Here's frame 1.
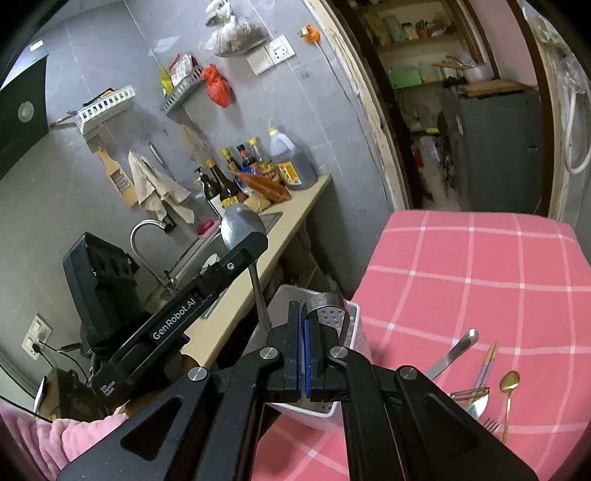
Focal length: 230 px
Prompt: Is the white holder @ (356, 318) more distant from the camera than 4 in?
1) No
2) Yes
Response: 2

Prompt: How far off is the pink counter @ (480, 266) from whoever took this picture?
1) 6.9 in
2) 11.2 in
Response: 2

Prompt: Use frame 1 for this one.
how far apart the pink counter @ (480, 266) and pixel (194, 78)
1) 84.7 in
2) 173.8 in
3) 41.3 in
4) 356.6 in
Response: 3

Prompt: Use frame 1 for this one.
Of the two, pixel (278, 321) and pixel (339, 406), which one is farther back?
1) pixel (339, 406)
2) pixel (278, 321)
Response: 2

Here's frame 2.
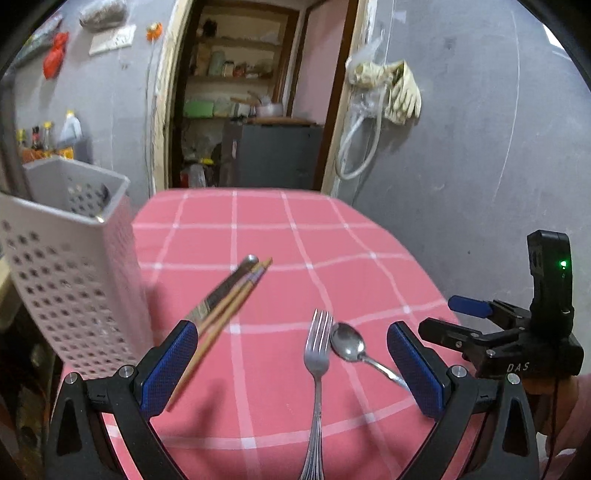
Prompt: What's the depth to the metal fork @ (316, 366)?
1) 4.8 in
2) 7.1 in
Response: 2

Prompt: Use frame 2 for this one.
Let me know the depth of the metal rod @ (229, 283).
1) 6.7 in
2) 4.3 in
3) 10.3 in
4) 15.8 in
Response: 3

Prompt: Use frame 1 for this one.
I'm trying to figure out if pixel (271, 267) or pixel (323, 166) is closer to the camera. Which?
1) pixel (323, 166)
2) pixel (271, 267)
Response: 2

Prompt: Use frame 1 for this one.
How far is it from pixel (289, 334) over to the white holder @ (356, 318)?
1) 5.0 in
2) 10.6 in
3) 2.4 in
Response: 1

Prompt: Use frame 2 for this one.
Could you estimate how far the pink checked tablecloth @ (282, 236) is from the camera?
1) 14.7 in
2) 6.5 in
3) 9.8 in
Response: 1

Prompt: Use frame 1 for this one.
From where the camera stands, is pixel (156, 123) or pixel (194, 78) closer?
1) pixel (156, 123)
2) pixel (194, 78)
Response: 2

